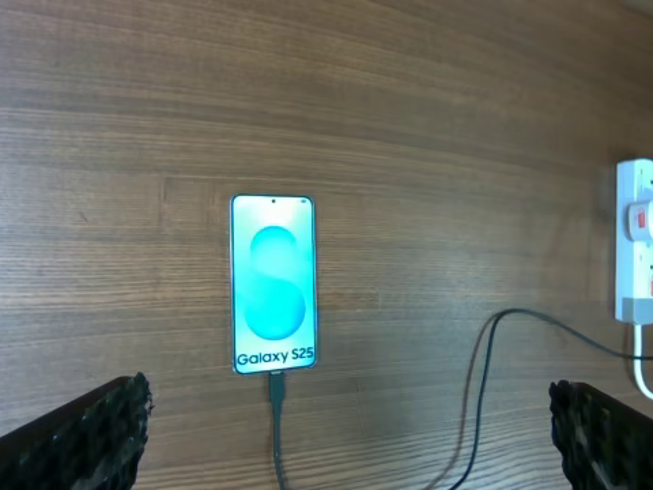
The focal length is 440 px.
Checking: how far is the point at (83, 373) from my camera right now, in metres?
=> Around 0.327 metres.
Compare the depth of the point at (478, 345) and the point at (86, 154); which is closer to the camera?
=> The point at (86, 154).
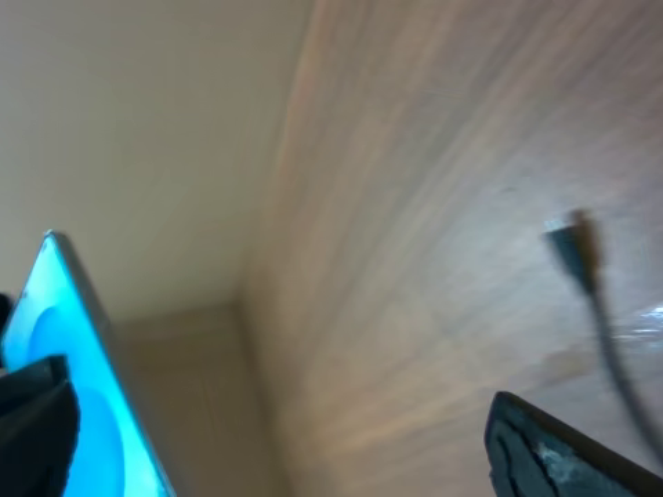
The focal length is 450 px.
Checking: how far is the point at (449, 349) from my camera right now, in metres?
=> Around 0.343 metres.
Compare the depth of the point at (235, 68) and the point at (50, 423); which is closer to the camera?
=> The point at (50, 423).
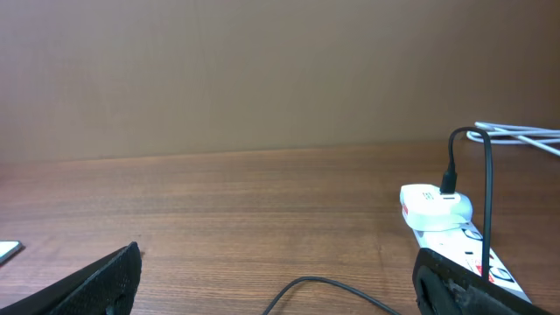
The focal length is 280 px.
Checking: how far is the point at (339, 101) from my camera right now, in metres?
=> Around 0.593 metres.
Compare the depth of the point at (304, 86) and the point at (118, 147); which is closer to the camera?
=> The point at (304, 86).
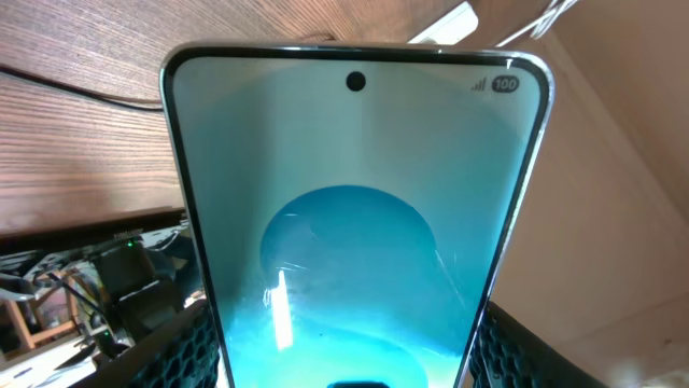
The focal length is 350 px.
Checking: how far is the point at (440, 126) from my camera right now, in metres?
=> Around 0.071 metres.
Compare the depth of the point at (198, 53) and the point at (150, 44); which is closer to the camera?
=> The point at (198, 53).
